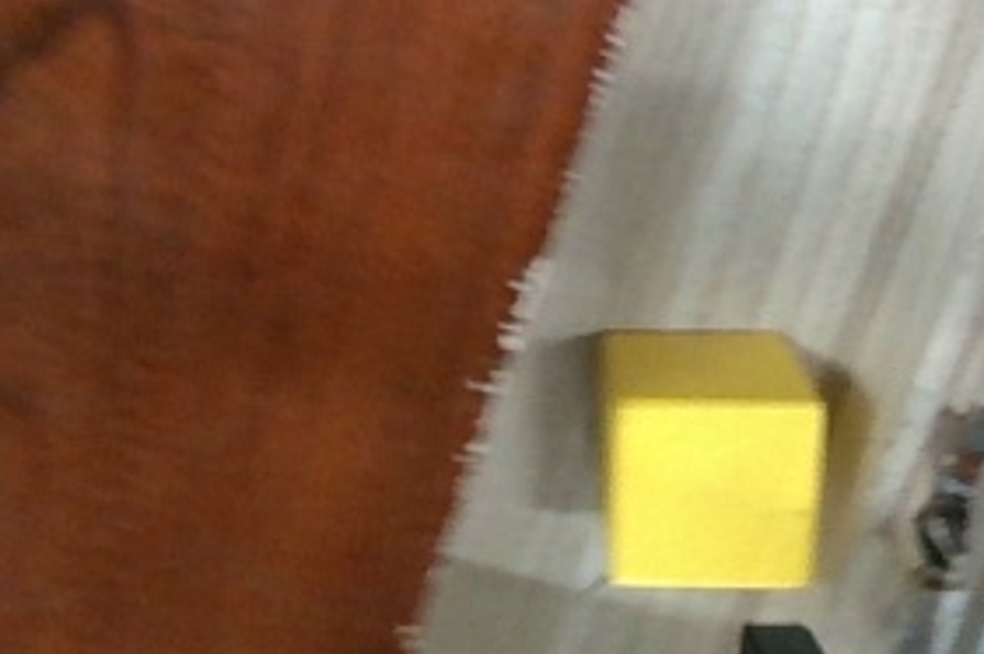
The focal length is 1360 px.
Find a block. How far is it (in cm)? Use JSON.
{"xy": [712, 414], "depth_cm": 32.2}
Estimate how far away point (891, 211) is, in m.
0.36
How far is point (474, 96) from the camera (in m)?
0.27
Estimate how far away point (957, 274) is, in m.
0.32
